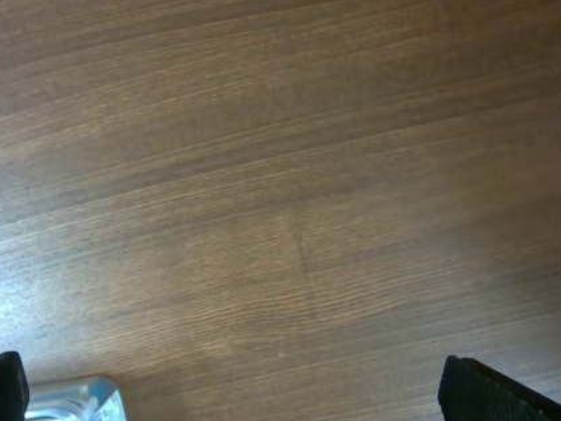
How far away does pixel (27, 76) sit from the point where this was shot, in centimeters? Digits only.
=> 35.8
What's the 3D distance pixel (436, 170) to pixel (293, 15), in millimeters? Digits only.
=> 179
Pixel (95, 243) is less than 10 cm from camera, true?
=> nope
